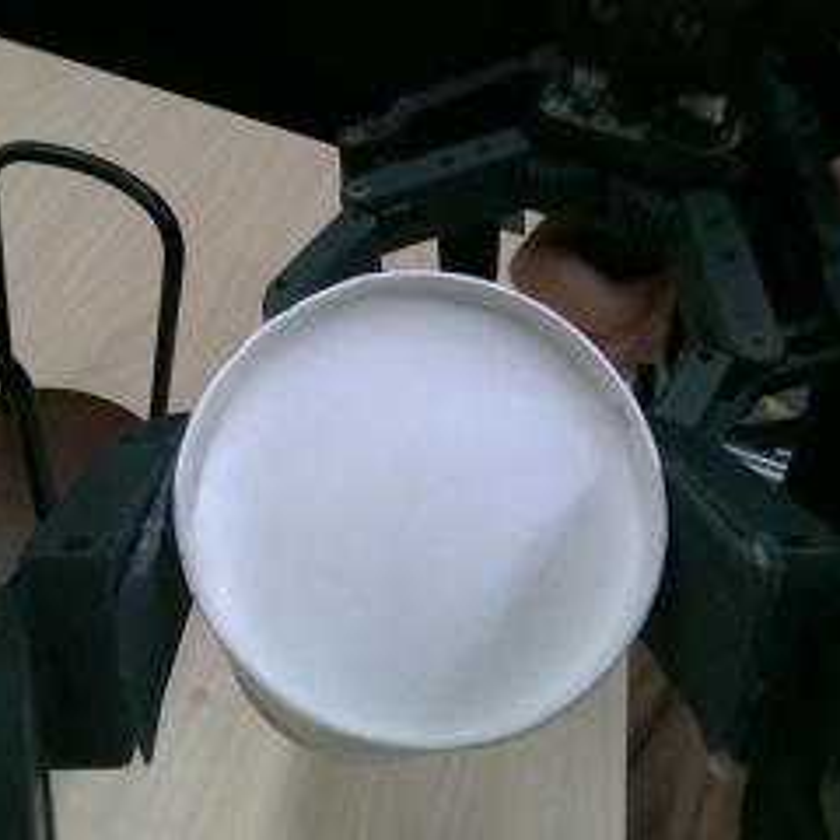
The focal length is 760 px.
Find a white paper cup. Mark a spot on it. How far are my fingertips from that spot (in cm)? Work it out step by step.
Where the fingertips would meet: pixel (394, 471), depth ≈ 11.4 cm
White paper cup: pixel (418, 481), depth ≈ 8.3 cm
Forward = object depth − fingertip depth = 8.3 − 11.4 = -3.1 cm
Right of the fingertips ≈ 0.0 cm
Down from the fingertips ≈ -0.1 cm
Total distance = √(forward² + right² + down²) = √((-3.1)² + 0.0² + (-0.1)²) = 3.1 cm
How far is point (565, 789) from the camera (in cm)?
25.8
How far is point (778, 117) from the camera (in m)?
0.174
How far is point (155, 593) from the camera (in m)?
0.079
